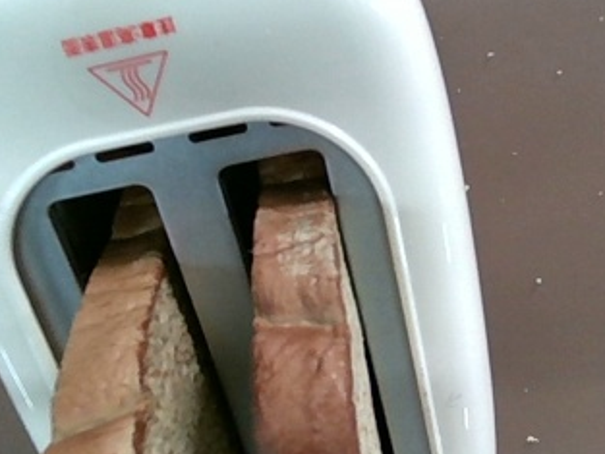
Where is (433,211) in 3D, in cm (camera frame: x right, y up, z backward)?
(3.2, 0.4, -18.0)

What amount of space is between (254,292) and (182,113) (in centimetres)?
4.5

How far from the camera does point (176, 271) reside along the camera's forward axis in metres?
0.199

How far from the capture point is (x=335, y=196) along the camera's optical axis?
0.179 meters

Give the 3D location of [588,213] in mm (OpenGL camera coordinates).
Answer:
(139, 7, -351)

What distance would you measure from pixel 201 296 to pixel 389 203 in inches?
2.12

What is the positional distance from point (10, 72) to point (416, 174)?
0.298ft

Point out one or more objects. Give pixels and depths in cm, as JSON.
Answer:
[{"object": "toaster", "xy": [238, 28], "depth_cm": 16.0}]

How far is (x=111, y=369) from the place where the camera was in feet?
0.519

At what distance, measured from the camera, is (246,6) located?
15.9 cm

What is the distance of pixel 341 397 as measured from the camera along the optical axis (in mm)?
134

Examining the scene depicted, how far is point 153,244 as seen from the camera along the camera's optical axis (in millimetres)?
194

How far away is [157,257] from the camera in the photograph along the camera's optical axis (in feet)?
0.623

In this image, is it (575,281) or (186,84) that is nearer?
(186,84)

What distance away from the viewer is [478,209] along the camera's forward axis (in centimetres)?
35.2

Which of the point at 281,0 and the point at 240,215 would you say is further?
the point at 240,215

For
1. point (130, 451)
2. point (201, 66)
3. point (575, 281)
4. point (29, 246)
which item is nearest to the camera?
point (130, 451)

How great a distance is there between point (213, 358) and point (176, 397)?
0.033 m
